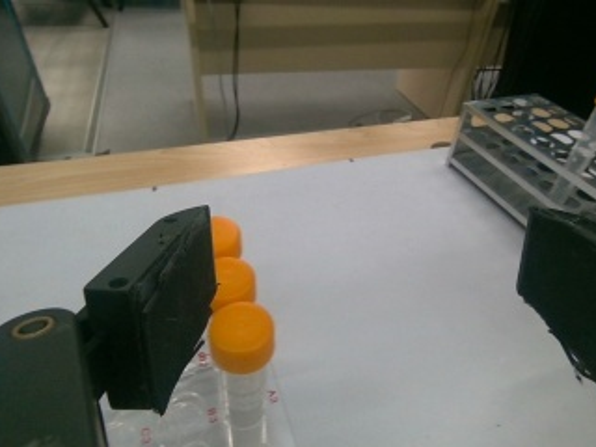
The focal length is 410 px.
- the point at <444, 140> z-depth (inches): 20.3
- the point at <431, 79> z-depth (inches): 72.9
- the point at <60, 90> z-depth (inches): 83.4
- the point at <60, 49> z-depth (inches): 100.6
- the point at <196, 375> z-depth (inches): 6.7
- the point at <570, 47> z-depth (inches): 45.9
